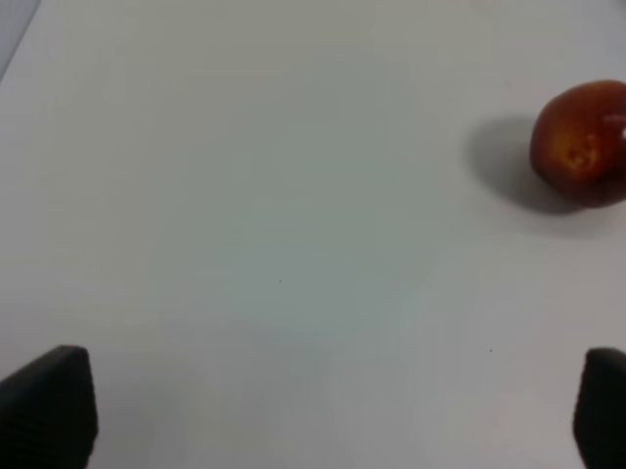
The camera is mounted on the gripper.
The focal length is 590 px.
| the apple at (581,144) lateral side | right |
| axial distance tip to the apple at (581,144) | 243 millimeters |
